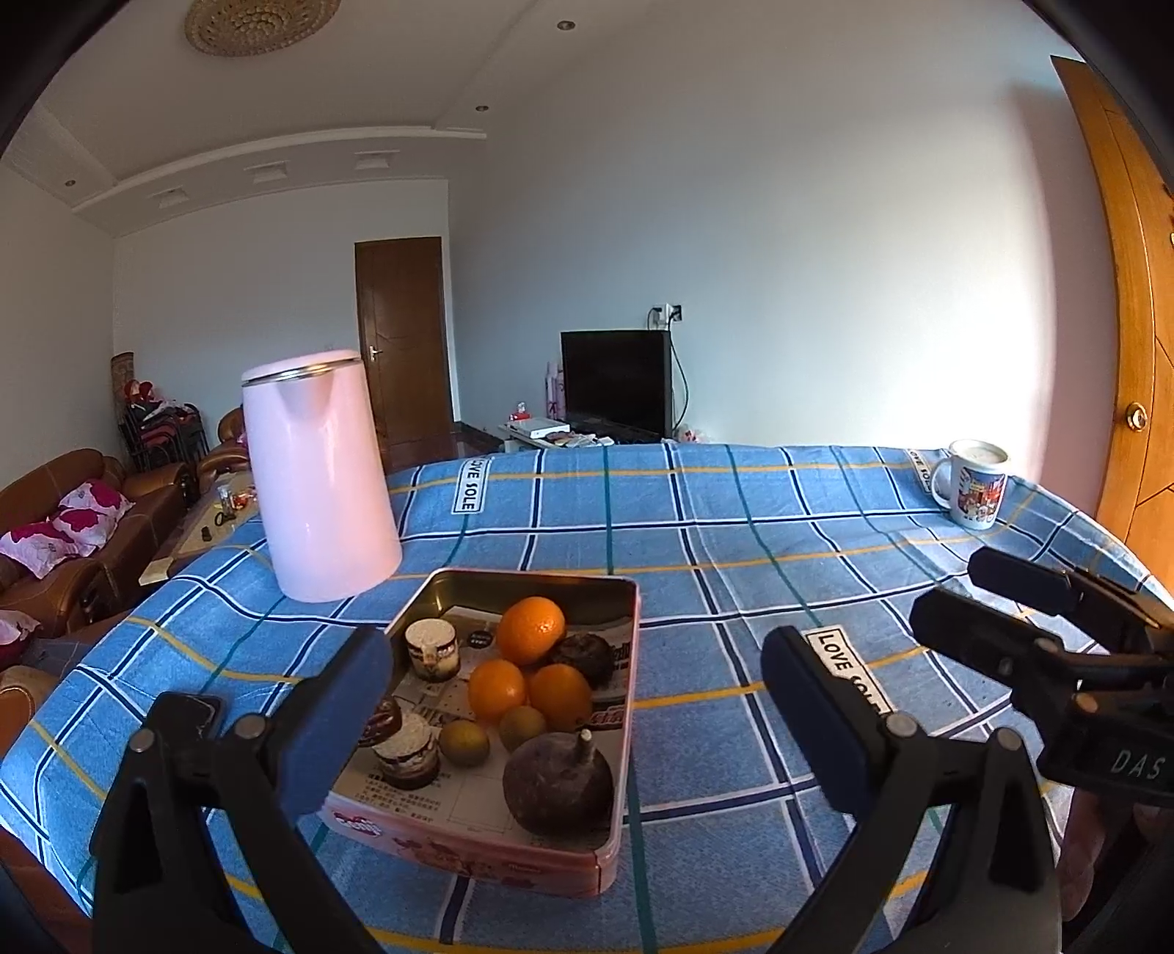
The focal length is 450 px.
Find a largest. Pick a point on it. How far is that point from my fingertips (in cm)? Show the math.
Where the fingertips would meet: at (573, 619), depth ≈ 13.1 cm
Largest: at (531, 629), depth ≈ 26.4 cm
Forward = object depth - fingertip depth = 26.4 - 13.1 = 13.3 cm
Right of the fingertips ≈ -2.6 cm
Down from the fingertips ≈ 4.2 cm
Straight-line distance = sqrt(forward^2 + right^2 + down^2) = sqrt(13.3^2 + (-2.6)^2 + 4.2^2) = 14.2 cm
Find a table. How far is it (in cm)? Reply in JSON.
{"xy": [734, 514], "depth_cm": 47.3}
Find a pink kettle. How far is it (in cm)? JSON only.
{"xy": [318, 478], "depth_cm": 33.2}
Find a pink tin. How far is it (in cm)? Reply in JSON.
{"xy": [513, 855], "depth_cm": 12.5}
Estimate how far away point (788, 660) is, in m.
0.090
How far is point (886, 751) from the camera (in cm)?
5.5
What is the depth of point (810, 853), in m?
0.136
